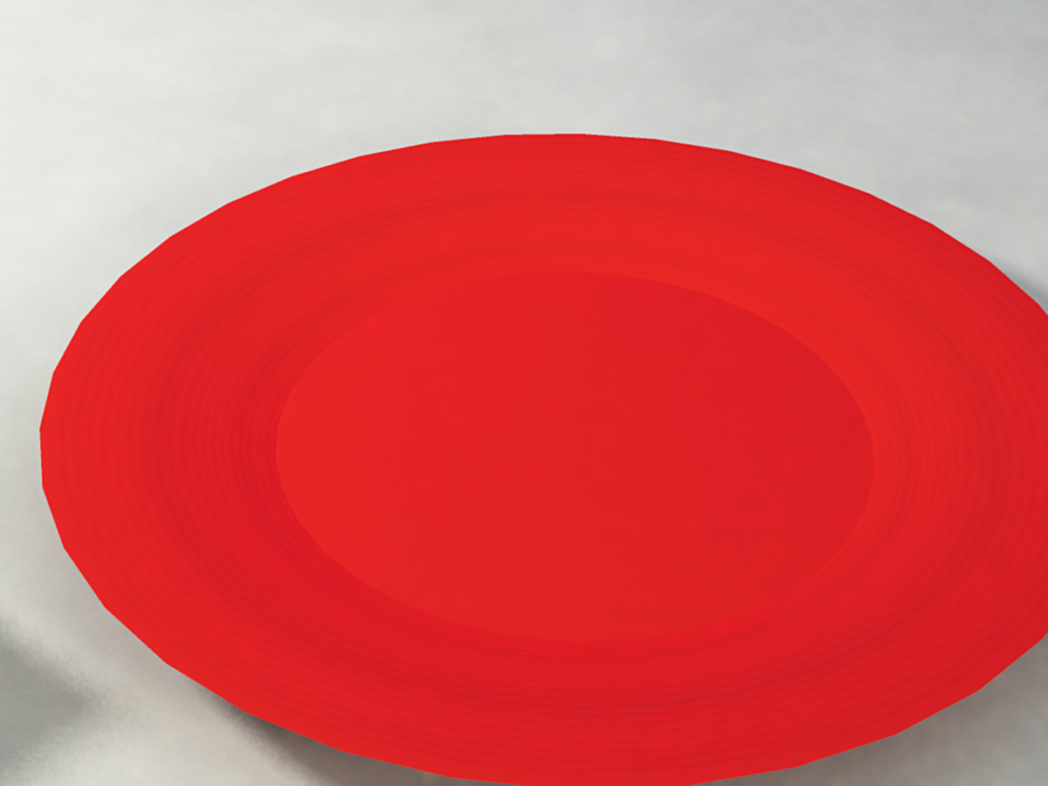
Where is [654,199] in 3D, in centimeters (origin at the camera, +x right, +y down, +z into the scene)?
(3.5, -5.3, 51.8)

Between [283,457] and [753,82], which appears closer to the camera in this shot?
[283,457]

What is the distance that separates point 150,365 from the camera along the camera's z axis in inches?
17.78

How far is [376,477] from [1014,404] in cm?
14.9

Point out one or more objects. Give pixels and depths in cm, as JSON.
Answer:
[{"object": "plate", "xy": [563, 460], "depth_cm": 44.0}]

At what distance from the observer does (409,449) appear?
442 millimetres

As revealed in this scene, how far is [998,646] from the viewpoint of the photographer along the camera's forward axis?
0.374 metres

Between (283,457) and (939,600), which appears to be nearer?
(939,600)

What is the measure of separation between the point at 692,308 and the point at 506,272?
0.166ft

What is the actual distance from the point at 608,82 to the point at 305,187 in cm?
12.8

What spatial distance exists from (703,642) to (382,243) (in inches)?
6.39

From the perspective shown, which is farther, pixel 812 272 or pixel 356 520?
pixel 812 272

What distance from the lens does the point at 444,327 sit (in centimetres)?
48.2

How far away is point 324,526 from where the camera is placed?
0.420 m

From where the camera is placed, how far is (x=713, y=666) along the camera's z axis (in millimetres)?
379

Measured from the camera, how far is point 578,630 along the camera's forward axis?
39.4 centimetres

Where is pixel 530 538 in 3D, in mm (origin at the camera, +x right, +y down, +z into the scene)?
(1, 32, 417)

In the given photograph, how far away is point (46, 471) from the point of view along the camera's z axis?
413 mm
